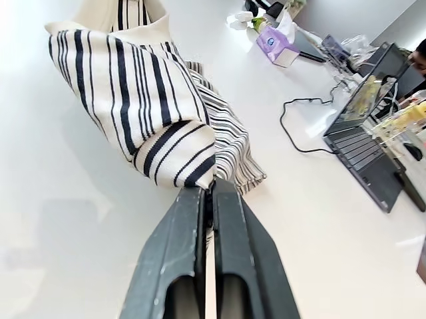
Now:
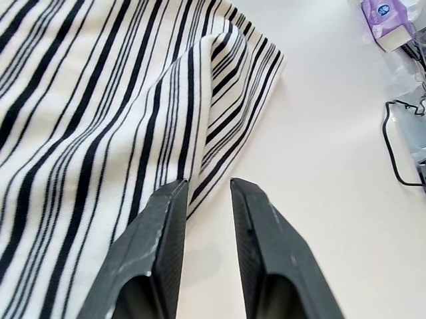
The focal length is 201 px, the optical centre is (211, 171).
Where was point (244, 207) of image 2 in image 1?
on the gripper
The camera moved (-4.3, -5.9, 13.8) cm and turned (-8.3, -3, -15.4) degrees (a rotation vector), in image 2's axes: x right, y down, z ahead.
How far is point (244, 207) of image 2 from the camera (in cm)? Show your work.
Match in image 1: it moves with the camera, so can't triangulate
Estimated depth ≈ 7.2 cm
